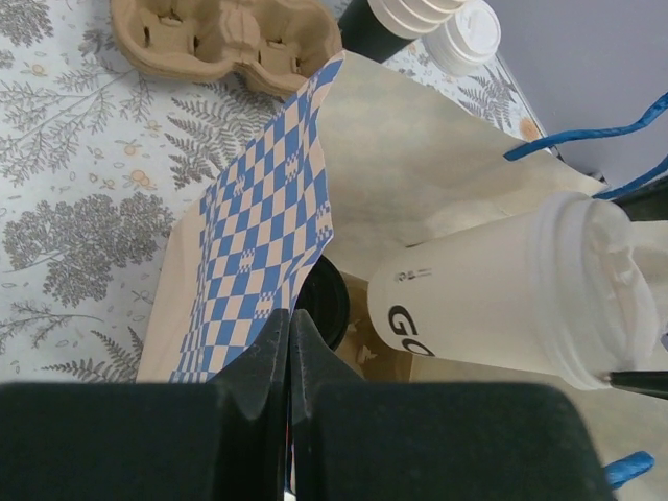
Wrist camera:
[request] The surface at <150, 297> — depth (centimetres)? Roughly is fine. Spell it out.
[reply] Thirty-seven centimetres
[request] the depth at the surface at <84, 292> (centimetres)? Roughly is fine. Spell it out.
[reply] Thirty-five centimetres
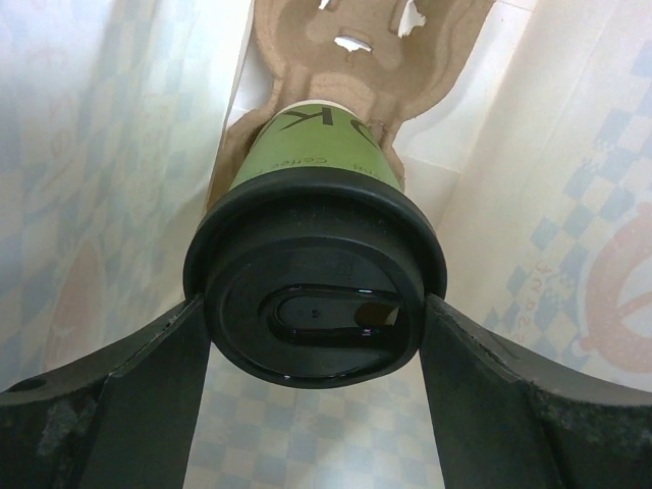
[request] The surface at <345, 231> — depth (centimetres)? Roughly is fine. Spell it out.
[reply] Thirteen centimetres
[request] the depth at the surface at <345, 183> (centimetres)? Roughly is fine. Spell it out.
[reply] Thirteen centimetres
